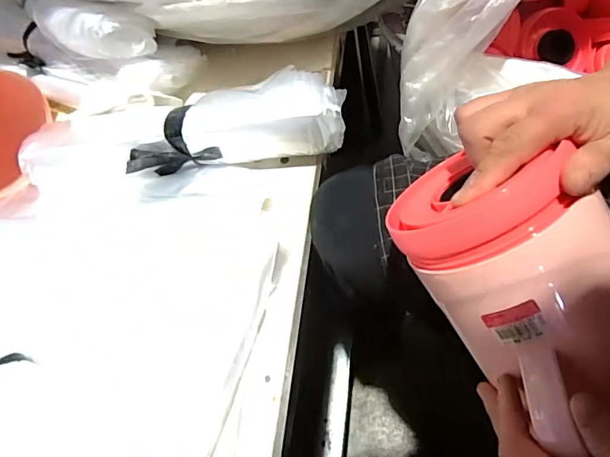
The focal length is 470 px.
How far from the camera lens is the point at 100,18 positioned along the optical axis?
488 millimetres

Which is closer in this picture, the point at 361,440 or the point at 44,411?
the point at 44,411

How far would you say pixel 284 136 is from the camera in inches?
18.52

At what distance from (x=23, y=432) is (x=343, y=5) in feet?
1.532

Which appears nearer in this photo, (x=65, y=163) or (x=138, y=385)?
(x=138, y=385)

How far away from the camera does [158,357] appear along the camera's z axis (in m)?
0.446

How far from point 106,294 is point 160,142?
0.487 feet

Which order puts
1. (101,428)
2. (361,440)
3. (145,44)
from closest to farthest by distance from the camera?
(101,428) → (145,44) → (361,440)

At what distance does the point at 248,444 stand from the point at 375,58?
918 millimetres

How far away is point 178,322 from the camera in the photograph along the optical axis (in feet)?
1.504

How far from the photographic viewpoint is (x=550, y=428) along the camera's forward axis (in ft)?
0.863

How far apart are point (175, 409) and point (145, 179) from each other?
9.06 inches

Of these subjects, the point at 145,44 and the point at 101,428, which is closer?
the point at 101,428

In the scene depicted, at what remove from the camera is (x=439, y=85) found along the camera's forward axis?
19.76 inches

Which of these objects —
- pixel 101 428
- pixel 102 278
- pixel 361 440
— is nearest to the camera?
pixel 101 428

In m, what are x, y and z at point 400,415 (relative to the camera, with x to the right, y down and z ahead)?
(0.185, 0.347, 0.914)

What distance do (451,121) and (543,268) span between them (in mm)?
293

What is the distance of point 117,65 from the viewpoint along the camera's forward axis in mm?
530

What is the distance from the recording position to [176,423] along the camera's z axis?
0.420 metres

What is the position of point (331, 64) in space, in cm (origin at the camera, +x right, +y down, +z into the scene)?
(3.4, -20.9, 57.8)

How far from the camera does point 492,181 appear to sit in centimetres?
25.5

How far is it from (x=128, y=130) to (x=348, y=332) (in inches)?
20.51

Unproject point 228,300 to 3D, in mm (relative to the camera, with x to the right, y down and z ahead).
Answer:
(-67, 63, 465)
